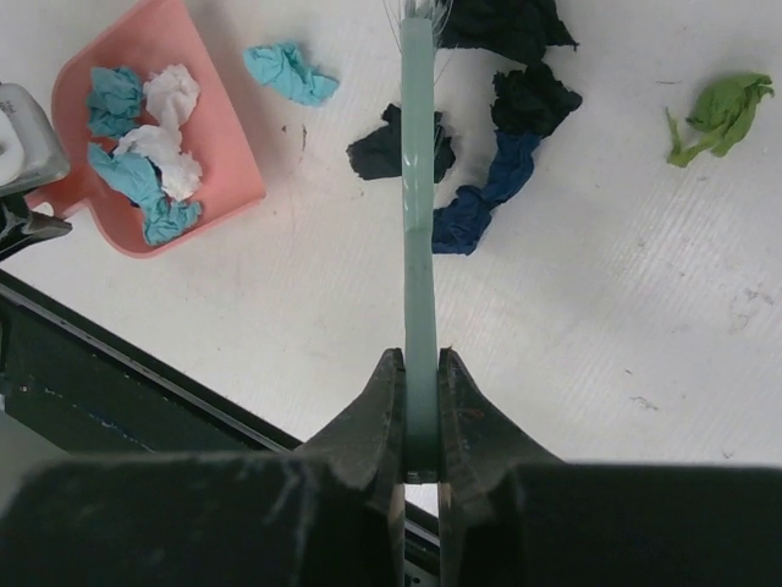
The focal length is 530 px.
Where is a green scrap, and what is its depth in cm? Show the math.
Position in the image: (721, 116)
Edge pixels: (702, 91), (733, 144)
Size in the image = √((733 - 702)² + (144 - 91)²) = 61 px
Real size ≈ 3.2 cm
Depth = focal length · real size / size in the image = 530 · 3.2 / 61 = 27.8 cm
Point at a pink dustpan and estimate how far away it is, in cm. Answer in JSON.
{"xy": [149, 42], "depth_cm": 35.2}
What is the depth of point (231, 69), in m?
0.367
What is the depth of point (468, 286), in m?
0.360
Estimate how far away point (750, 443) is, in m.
0.333
